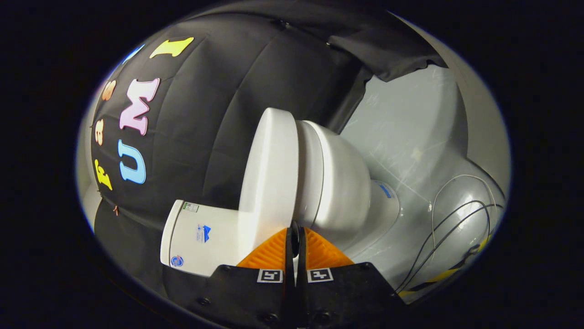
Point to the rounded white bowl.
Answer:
(342, 183)

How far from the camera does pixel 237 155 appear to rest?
689 millimetres

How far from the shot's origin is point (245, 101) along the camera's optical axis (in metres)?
0.57

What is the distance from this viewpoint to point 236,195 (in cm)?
80.4

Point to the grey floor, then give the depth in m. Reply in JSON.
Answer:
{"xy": [410, 128], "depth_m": 0.393}

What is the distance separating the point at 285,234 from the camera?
126 millimetres

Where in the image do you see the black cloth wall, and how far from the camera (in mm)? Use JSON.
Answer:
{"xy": [219, 91], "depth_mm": 506}

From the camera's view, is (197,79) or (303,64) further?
(303,64)

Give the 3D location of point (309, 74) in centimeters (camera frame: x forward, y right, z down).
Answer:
(56.9, 6.5, -52.4)

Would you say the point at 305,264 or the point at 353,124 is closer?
the point at 305,264

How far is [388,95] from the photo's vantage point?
49.3cm

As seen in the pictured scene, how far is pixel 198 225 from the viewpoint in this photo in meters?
0.39

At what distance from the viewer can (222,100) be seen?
53.5cm

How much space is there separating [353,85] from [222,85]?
66.3cm

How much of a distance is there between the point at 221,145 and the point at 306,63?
2.004ft

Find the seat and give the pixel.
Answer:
[309, 173]

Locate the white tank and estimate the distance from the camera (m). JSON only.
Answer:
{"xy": [201, 237], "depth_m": 0.354}

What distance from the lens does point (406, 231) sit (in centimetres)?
30.8

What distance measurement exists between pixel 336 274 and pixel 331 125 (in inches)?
30.03

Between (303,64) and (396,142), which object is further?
(303,64)

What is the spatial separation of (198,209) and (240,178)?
0.34m

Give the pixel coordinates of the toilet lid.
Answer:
(269, 173)

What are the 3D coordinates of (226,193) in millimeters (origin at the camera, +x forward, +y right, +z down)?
(778, -394, 149)
